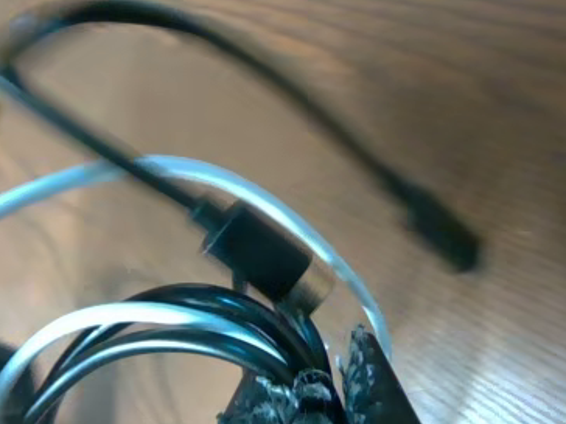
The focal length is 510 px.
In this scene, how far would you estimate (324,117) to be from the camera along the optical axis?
304 mm

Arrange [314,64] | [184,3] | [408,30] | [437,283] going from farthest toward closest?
[184,3] → [314,64] → [408,30] → [437,283]

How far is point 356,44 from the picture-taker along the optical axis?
30.0 centimetres

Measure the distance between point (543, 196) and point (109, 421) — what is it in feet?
1.125

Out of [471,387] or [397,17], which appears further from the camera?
[397,17]

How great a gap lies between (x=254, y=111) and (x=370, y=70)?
0.319 ft

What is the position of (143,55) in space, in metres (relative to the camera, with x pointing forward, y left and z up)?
(0.491, 0.134, 0.152)

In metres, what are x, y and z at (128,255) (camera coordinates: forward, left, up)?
(0.425, 0.128, -0.036)

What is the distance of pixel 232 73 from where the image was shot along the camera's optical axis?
15.03 inches

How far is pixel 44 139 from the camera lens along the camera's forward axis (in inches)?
24.54

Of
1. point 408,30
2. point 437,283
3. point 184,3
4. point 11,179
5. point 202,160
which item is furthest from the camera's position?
point 11,179

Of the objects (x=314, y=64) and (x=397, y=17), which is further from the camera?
(x=314, y=64)

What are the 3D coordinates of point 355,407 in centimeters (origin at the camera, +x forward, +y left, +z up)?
(7.1, -1.0, -2.8)

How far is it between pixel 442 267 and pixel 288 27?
0.206 metres

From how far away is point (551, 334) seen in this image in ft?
0.628

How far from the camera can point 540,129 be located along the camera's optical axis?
0.698 ft

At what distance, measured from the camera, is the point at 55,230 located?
53.6 cm

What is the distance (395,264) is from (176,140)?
23.5cm

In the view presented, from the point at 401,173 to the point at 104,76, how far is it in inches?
15.75

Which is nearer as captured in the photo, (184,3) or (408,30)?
(408,30)

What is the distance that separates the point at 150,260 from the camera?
0.399 meters

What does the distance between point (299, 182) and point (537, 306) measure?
0.502 feet

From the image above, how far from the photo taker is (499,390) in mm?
200
